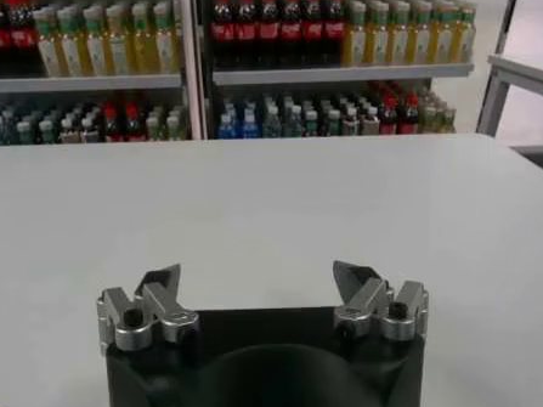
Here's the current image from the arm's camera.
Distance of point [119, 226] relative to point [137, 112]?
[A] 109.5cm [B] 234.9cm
A
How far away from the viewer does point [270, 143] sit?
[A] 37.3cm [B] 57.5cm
B
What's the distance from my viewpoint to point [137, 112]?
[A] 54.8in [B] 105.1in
A
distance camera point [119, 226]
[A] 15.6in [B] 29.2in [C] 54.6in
A
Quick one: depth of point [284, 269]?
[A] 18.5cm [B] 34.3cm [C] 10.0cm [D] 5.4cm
B
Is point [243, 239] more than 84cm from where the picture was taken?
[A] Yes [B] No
B
